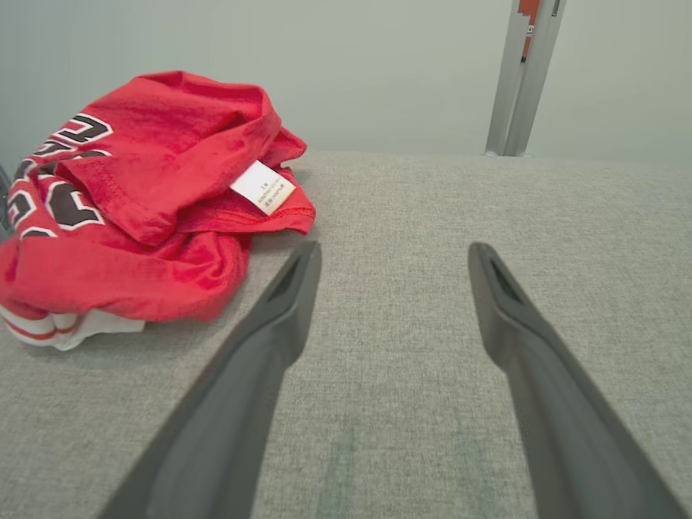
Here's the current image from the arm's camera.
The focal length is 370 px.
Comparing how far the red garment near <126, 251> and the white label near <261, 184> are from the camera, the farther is the white label.
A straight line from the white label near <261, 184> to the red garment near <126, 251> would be 8 centimeters long.
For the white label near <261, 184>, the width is 3 centimeters.
